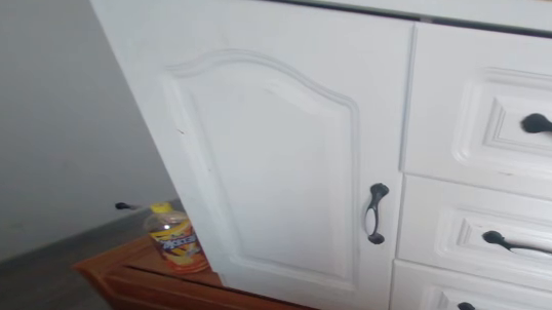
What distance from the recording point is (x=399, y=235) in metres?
0.454

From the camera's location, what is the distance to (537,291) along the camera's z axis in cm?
33.1

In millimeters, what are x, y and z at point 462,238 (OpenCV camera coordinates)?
(229, 142, 385)

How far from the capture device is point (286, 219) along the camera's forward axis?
1.949 ft

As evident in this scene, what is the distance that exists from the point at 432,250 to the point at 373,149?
8.56 inches

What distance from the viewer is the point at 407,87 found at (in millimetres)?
354

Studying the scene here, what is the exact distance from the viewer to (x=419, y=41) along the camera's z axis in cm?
32.1

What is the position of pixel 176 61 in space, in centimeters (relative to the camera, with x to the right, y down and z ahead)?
(-10.0, -14.0, 54.9)

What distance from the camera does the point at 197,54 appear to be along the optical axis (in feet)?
1.714

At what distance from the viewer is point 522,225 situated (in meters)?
0.319

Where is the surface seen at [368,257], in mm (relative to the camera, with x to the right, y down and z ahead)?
(123, 217, 515)

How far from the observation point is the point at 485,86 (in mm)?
294

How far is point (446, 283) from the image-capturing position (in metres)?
0.437
